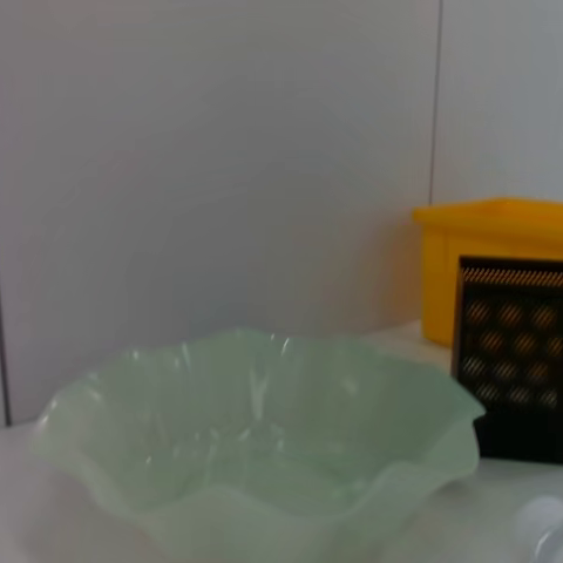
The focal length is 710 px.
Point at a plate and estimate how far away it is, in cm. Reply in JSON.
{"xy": [252, 446], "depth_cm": 42.7}
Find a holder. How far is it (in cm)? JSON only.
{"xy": [524, 358], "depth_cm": 40.9}
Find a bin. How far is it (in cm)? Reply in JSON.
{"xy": [522, 232], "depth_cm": 54.0}
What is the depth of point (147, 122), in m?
0.476
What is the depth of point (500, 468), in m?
0.415
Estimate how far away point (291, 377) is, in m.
0.446
